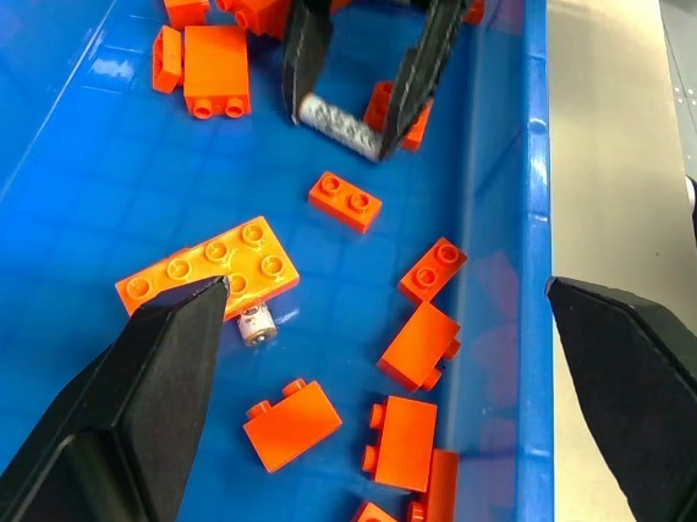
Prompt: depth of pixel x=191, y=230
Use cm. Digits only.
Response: 19.9

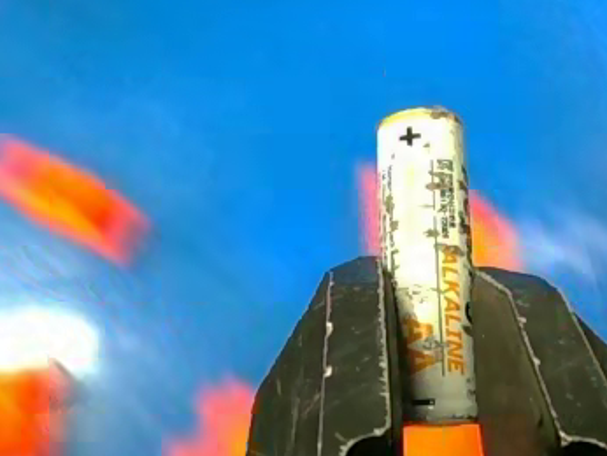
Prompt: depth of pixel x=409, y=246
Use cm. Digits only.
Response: 10.3

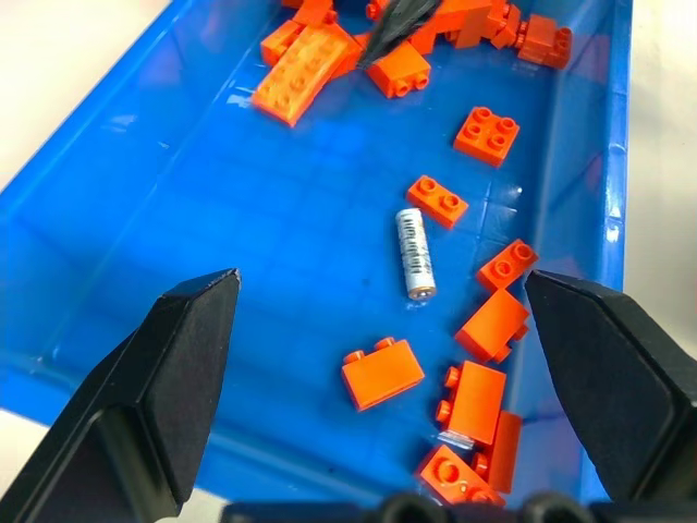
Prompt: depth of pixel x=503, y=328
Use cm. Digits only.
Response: 18.5

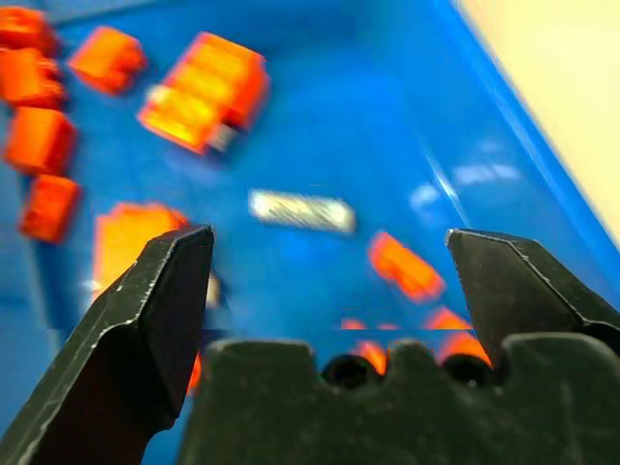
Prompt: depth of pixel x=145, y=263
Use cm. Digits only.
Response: 6.9

